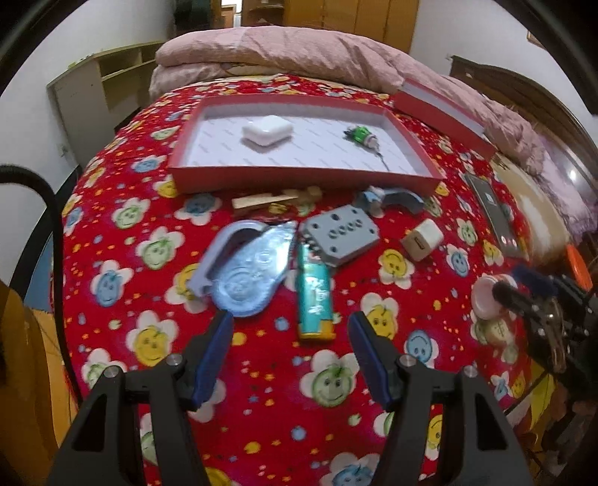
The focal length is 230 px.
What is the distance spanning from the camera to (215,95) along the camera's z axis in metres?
0.369

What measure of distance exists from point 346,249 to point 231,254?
83mm

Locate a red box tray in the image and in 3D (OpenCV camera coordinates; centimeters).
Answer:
[299,182], at (0.9, -6.3, 19.1)

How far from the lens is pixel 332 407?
11.9cm

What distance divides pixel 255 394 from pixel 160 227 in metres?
0.150

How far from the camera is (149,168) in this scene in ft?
0.676

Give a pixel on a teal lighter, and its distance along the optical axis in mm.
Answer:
[314, 295], 148 mm

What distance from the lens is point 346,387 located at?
0.416 feet

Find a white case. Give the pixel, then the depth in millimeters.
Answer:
[266, 132], 221 millimeters

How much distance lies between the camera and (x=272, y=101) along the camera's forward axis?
268 millimetres

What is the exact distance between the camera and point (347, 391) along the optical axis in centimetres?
12.5

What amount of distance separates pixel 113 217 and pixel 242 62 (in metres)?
0.707

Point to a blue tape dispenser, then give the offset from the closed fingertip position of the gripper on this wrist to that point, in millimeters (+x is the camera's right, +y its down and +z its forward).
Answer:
(246, 273), offset (-29, -23, 22)

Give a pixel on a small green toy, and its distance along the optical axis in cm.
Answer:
(359, 135), 25.1 cm

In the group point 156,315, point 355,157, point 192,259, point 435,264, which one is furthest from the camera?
point 355,157

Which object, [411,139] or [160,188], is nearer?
[160,188]

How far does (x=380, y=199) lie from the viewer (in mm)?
191

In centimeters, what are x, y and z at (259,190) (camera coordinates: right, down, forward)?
(-2.6, -5.7, 19.3)

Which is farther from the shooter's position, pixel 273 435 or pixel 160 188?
pixel 160 188

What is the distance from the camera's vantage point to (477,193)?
0.263 metres

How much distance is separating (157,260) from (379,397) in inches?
6.72

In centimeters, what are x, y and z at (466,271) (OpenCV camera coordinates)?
(18.2, 1.6, 18.3)

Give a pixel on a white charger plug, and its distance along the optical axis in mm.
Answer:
(422, 239), 167 mm
